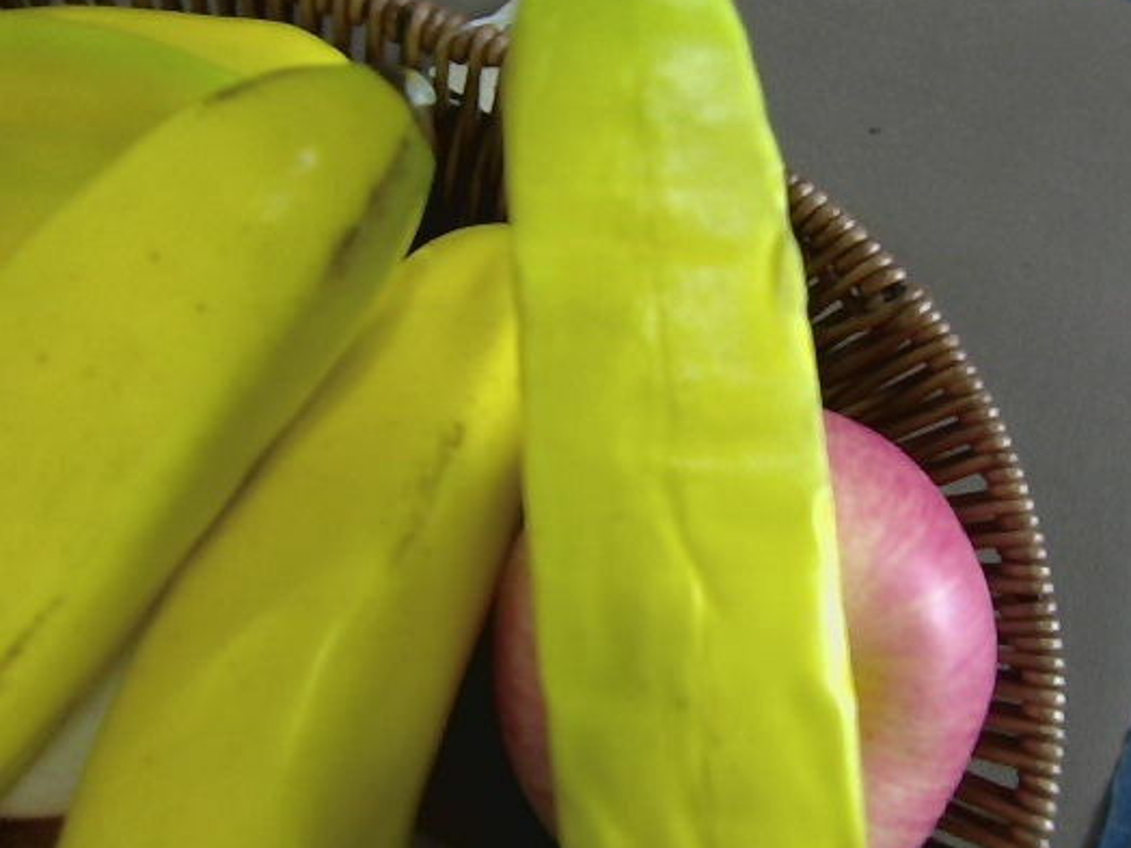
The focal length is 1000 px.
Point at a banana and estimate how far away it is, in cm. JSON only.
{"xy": [251, 788], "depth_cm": 12.0}
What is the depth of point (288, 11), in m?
0.19
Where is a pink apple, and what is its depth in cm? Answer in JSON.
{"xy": [918, 609], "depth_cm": 14.1}
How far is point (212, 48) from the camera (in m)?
0.17
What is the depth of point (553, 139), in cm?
10.5
